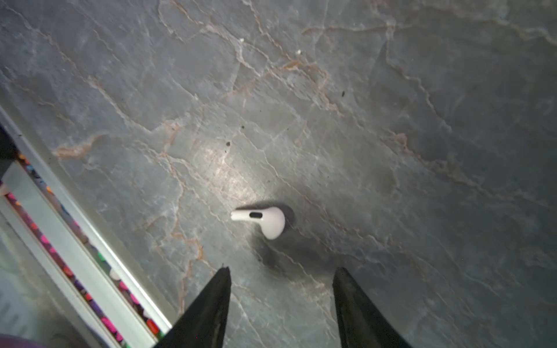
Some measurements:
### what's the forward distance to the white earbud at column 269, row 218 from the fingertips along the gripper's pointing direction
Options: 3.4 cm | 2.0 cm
2.0 cm

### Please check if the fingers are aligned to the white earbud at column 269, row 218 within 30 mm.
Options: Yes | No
Yes

